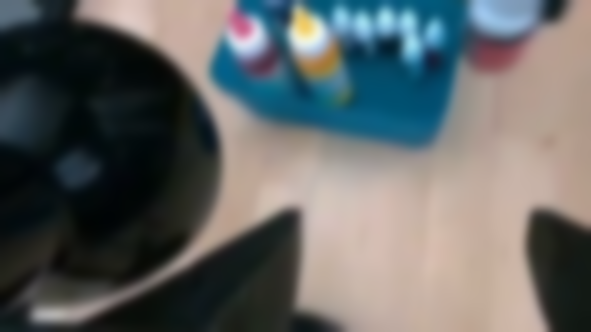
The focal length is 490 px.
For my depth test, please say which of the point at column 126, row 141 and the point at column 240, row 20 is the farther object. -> point at column 240, row 20
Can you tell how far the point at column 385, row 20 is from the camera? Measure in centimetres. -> 39
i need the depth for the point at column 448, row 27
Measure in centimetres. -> 38
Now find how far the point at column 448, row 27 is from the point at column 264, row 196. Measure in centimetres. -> 20
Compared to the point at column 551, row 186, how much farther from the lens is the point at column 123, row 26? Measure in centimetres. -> 16
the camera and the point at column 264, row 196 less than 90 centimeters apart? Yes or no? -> Yes
